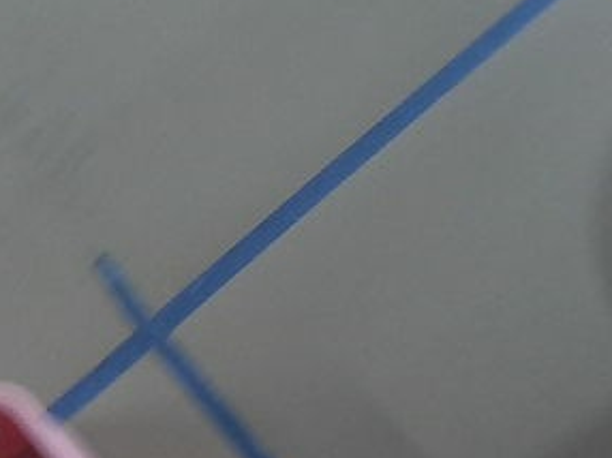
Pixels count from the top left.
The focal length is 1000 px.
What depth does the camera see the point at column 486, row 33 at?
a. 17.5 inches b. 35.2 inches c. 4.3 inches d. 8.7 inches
a. 17.5 inches
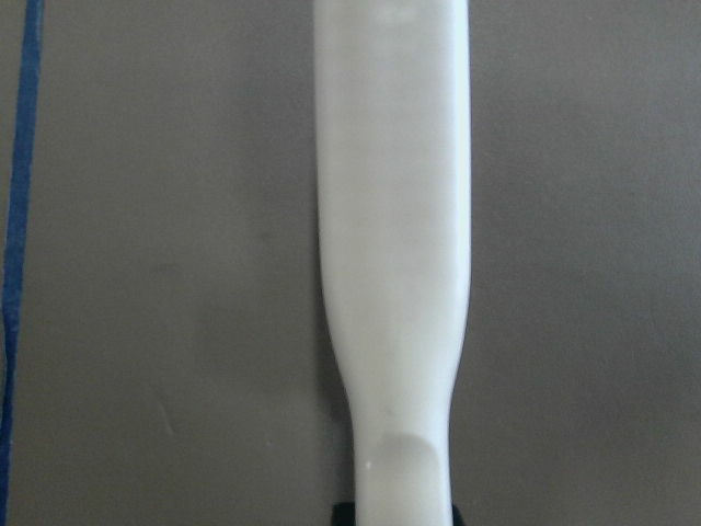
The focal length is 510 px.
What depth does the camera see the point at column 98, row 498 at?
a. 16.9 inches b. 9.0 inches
b. 9.0 inches
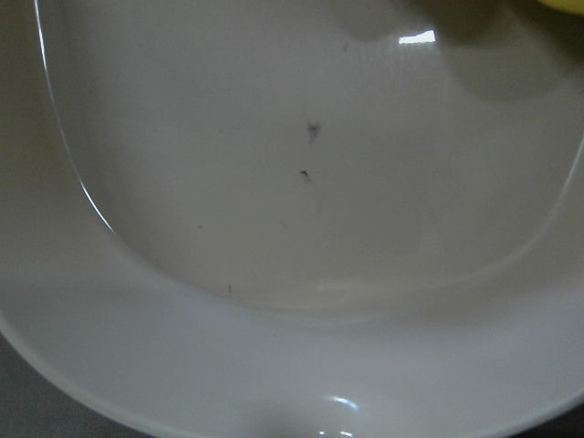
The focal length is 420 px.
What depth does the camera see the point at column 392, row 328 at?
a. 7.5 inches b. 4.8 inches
b. 4.8 inches
